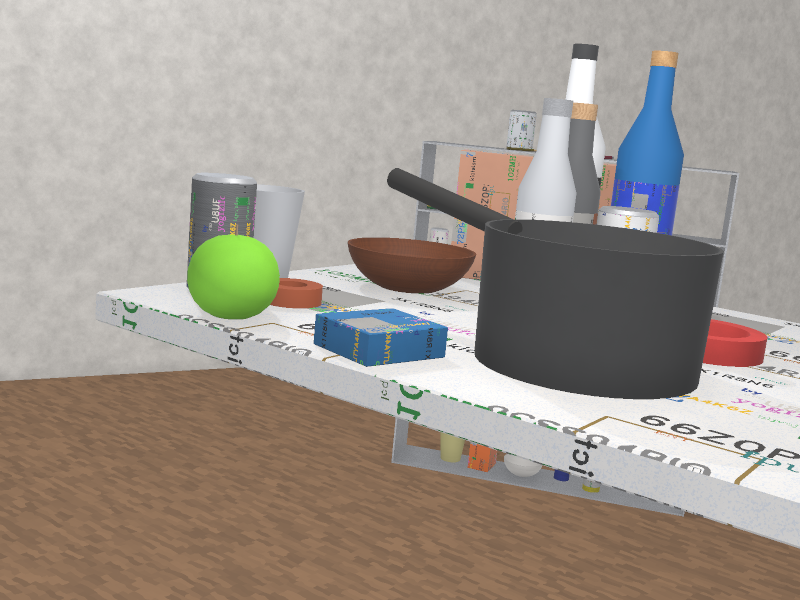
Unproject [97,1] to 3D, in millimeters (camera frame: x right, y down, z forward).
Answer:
(-1001, -988, 3117)

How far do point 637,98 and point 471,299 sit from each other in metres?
3.59

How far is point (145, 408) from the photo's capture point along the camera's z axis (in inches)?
121.27

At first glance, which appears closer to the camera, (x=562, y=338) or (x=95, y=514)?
(x=562, y=338)

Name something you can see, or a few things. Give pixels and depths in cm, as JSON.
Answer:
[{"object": "bowl", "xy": [410, 267], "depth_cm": 104.4}, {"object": "pot", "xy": [586, 301], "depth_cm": 72.0}]

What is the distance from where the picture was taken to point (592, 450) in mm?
632

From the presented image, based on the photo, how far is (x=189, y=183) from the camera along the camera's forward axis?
3405 mm

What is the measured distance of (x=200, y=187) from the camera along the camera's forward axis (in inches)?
37.25

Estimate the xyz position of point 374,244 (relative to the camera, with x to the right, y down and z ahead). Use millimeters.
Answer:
(-32, -69, 1168)

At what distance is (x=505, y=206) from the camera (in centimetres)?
120.6

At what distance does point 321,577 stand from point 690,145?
3.31 meters

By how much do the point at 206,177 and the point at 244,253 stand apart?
143 millimetres

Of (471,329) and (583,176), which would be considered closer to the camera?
(471,329)

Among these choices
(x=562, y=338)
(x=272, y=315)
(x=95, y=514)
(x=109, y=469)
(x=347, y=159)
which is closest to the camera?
(x=562, y=338)

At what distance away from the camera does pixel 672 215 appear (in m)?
1.11

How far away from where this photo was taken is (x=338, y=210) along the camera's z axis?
3.73 meters

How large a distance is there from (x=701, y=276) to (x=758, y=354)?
7.72 inches

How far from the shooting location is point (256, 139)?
3.50 meters
